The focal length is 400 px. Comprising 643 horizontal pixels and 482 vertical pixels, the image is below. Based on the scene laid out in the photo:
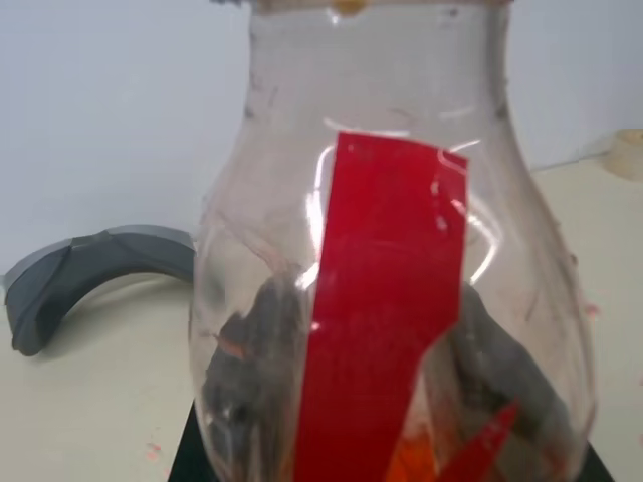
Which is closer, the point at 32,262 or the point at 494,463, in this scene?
the point at 494,463

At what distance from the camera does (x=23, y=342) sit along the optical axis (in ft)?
1.117

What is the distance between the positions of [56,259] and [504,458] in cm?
37.5

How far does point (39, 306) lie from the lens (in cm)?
32.9

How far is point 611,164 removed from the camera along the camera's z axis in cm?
56.8

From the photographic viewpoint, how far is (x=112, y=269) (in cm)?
38.3

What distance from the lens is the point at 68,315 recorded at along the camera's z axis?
0.395 m

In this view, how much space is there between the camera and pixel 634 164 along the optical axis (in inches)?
21.24

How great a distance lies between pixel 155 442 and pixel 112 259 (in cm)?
18.0

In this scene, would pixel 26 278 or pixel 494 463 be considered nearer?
pixel 494 463

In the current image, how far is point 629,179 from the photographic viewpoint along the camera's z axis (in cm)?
55.0

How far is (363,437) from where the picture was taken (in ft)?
0.197

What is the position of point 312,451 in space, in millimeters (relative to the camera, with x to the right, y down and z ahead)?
(-1, 30, 56)

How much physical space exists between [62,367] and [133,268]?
0.346 ft

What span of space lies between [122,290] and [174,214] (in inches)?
4.22

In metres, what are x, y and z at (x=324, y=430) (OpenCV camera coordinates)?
(0.000, 0.029, 0.061)

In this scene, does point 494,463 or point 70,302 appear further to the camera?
point 70,302
